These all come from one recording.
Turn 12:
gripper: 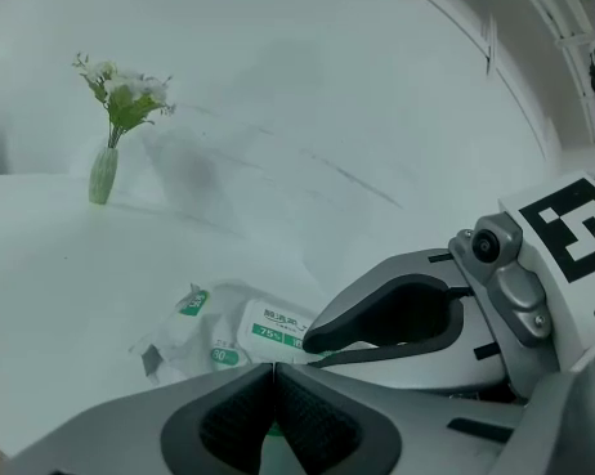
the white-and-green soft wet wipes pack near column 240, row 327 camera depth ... 12 centimetres
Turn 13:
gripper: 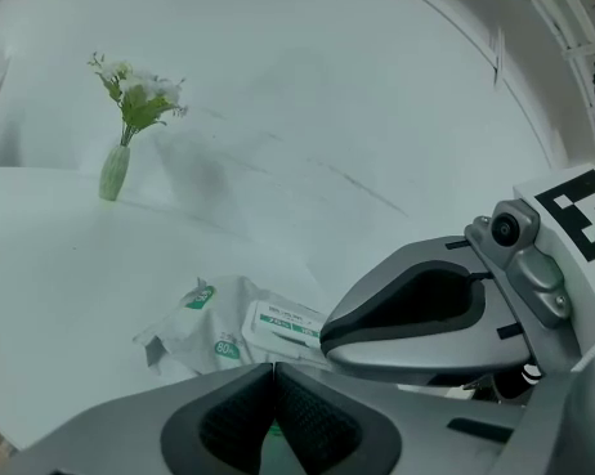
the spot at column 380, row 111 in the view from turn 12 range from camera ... 65 centimetres
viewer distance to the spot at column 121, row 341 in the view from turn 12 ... 10 centimetres
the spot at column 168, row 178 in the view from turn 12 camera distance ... 54 centimetres
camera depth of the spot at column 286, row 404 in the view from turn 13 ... 8 centimetres
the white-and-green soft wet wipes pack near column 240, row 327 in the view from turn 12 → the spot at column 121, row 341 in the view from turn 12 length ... 10 centimetres
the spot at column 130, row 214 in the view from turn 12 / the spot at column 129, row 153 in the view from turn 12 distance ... 31 centimetres
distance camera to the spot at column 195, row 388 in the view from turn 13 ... 6 centimetres
